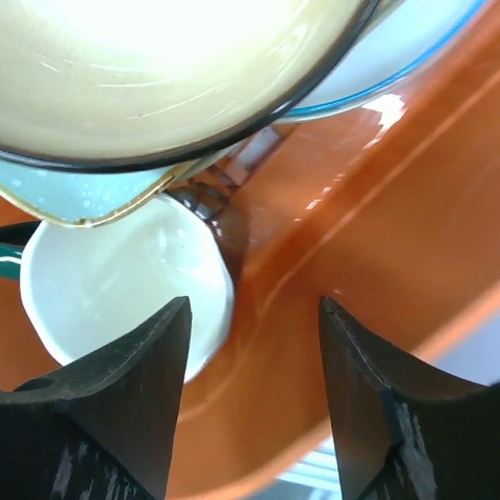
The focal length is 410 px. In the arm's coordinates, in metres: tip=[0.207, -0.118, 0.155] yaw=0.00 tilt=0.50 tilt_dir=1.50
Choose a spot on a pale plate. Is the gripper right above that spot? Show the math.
Pale plate: at (415, 33)
Where the gripper would land: (253, 212)
Gap right in the picture ~ 0.066 m
Gap up in the picture ~ 0.094 m
Picture right, in the arm's axes = (cos(yaw), sin(yaw)) = (cos(0.00), sin(0.00)) = (1.000, 0.000)
Picture up, in the arm's axes = (-sin(yaw), cos(yaw)) = (0.000, 1.000)
Move = gap right * picture right + gap up * picture up = 0.066 * (1.000, 0.000) + 0.094 * (0.000, 1.000) = (0.066, 0.094) m
Target = tip + move = (0.207, -0.118) + (0.066, 0.094) = (0.273, -0.024) m
Length of the move = sqrt(0.066**2 + 0.094**2) = 0.115 m
Lined up (within 0.02 m)? 0.115 >= 0.02, so no
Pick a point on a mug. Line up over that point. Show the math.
Mug: at (93, 281)
Where the gripper would land: (253, 212)
Gap right in the picture ~ -0.063 m
Gap up in the picture ~ 0.005 m, after correcting for the viewing angle (in raw pixels, the point is below the landing spot)
Picture right, in the arm's axes = (cos(yaw), sin(yaw)) = (cos(0.00), sin(0.00)) = (1.000, 0.000)
Picture up, in the arm's axes = (-sin(yaw), cos(yaw)) = (0.000, 1.000)
Move = gap right * picture right + gap up * picture up = -0.063 * (1.000, 0.000) + 0.005 * (0.000, 1.000) = (-0.063, 0.005) m
Target = tip + move = (0.207, -0.118) + (-0.063, 0.005) = (0.144, -0.113) m
Length of the move = sqrt((-0.063)**2 + 0.005**2) = 0.063 m
Lined up before moving (within 0.02 m)? 0.063 >= 0.02, so no
